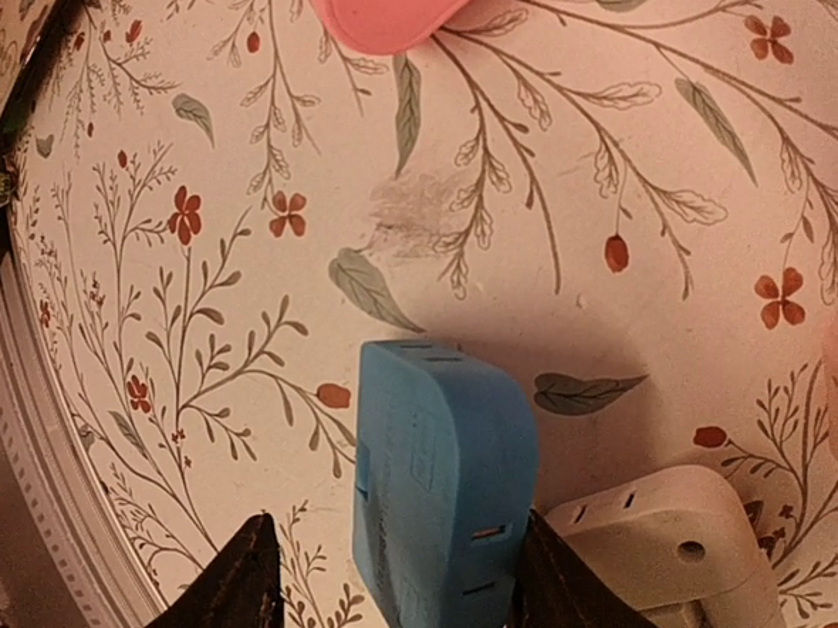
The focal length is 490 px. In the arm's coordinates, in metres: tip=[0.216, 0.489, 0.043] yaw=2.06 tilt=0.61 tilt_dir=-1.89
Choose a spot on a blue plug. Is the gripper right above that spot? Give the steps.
Blue plug: pixel (448, 441)
Going straight down, the gripper lands at: (392, 536)
Gap right in the image ≈ 0.017 m
Gap up in the image ≈ 0.027 m
Image right, in the arm's axes = (cos(yaw), sin(yaw)) = (cos(2.06), sin(2.06)) = (-0.470, 0.883)
Image up, in the arm's axes = (-sin(yaw), cos(yaw)) = (-0.883, -0.470)
Move = gap right · image right + gap up · image up = 0.017 · (-0.470, 0.883) + 0.027 · (-0.883, -0.470) = (-0.032, 0.002) m
New position = tip + move = (0.216, 0.489) + (-0.032, 0.002) = (0.184, 0.491) m
Length of the move = √((-0.032)² + 0.002²) = 0.032 m
Lined up (within 0.02 m)? 0.032 ≥ 0.02, so no
